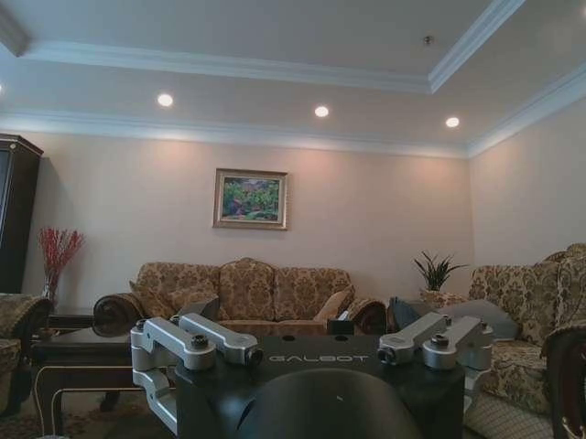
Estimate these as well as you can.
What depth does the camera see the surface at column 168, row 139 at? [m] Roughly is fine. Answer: 3.7
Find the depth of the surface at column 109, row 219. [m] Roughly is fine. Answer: 3.5
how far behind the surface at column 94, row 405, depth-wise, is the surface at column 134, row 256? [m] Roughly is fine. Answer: 1.3
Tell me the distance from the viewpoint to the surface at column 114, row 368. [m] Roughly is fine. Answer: 1.5
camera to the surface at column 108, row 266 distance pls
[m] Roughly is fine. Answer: 3.4
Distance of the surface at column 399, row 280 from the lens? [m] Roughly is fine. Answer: 3.7
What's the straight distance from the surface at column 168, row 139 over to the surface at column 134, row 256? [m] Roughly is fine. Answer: 1.2
